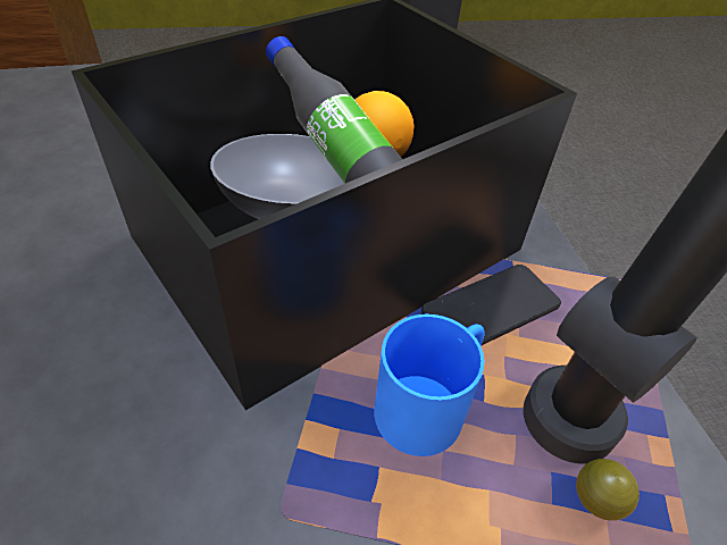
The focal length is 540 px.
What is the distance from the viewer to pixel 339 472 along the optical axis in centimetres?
48.8

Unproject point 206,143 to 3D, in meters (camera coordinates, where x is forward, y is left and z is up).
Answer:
(0.659, 0.192, 0.157)

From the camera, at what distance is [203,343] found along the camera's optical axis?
0.565 meters

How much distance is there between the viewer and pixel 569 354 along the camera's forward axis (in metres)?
0.590

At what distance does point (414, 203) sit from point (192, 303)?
23.1cm

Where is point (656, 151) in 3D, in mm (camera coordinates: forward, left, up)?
(2176, -1178, 487)

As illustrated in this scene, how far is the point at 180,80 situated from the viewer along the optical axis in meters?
0.590

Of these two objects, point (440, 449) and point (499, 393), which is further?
point (499, 393)

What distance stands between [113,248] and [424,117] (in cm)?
43.8

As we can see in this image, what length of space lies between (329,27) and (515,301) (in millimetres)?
402

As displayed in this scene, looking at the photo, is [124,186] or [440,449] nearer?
[440,449]

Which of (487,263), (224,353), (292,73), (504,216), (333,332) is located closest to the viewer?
(224,353)

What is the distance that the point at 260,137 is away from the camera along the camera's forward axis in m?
0.663

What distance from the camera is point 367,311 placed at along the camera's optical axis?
555 mm

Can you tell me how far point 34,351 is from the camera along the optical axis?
1.846 ft

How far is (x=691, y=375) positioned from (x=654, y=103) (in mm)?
1511

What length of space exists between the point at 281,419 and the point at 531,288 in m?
0.328

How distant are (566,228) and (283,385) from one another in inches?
59.68

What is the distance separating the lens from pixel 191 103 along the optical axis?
61.5cm

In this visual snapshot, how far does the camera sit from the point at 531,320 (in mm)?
615

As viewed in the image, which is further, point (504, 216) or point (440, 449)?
point (504, 216)

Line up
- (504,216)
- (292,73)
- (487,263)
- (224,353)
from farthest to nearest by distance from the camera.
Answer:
1. (487,263)
2. (504,216)
3. (292,73)
4. (224,353)

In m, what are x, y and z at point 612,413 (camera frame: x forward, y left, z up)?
(0.503, -0.232, -0.132)
